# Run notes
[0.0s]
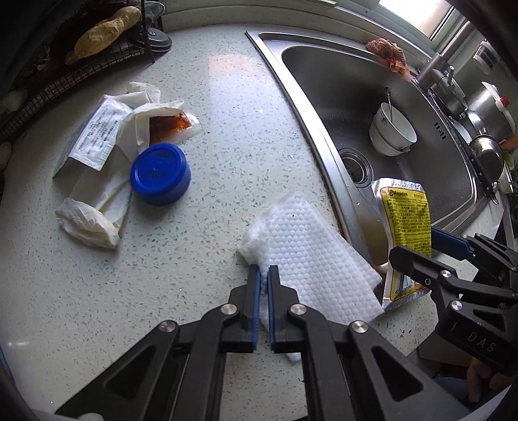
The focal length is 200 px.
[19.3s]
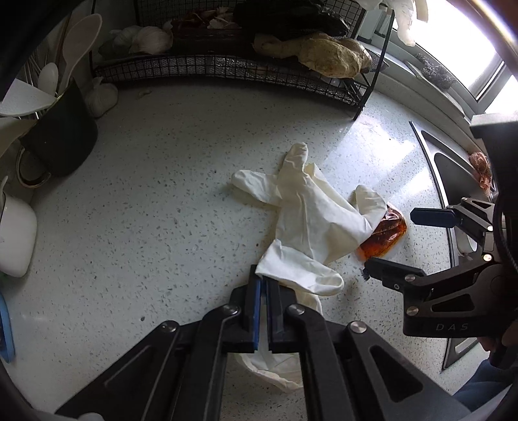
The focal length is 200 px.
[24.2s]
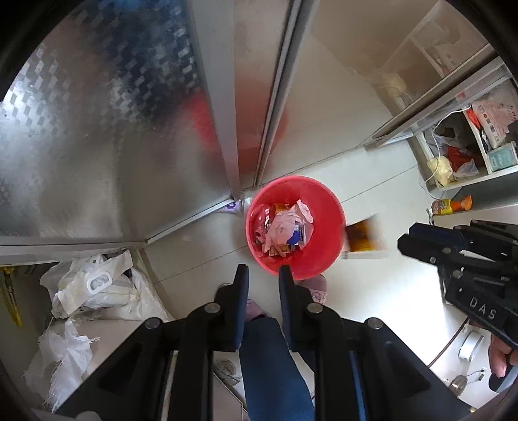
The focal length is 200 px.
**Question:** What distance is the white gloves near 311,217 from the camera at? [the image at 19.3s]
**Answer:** 13.3 centimeters.

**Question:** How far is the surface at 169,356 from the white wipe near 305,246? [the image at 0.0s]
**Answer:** 10.3 centimeters.

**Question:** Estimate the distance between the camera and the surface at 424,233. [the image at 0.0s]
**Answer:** 12.3 centimeters.

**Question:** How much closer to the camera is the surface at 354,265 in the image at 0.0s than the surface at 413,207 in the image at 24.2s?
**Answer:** 55.6 centimeters.

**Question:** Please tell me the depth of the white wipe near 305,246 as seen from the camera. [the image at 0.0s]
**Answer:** 12.9 centimeters.

